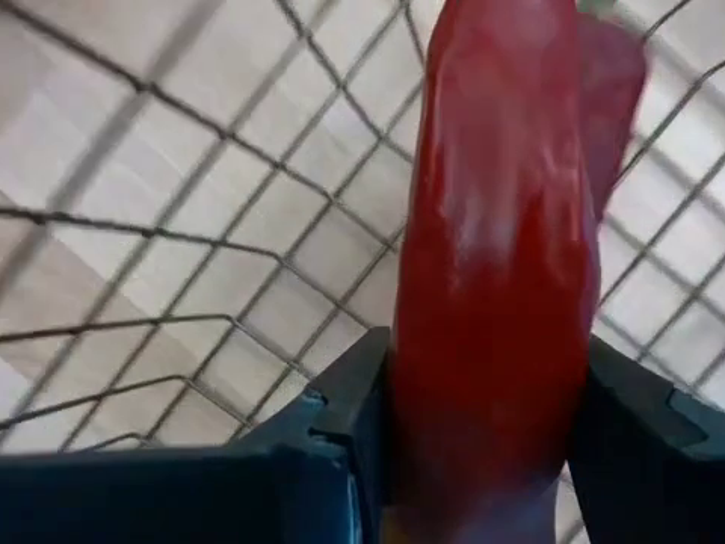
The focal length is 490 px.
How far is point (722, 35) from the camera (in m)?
0.18
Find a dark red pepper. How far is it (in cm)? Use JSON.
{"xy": [532, 92], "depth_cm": 7.4}
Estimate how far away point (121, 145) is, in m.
0.18
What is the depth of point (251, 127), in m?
0.18
